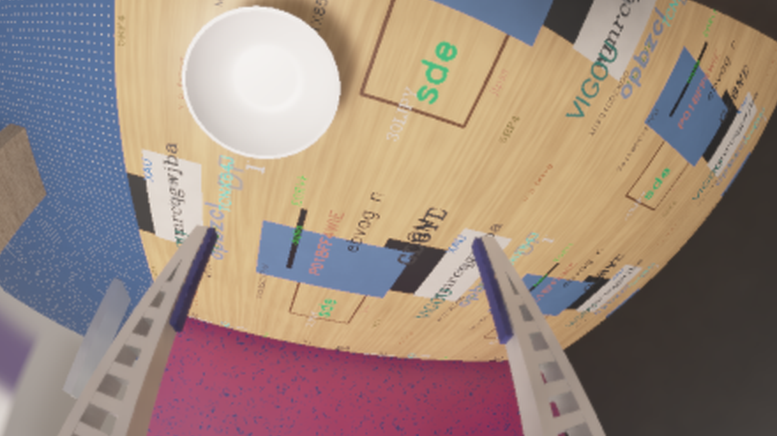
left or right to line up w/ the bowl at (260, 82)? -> Left.
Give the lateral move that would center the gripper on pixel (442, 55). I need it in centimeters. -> Right by 7.3 cm.
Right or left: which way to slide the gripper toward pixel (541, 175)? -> Right.
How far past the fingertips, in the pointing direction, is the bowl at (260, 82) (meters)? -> 0.184 m.
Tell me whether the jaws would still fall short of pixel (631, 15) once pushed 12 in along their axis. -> No.
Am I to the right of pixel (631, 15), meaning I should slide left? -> No.
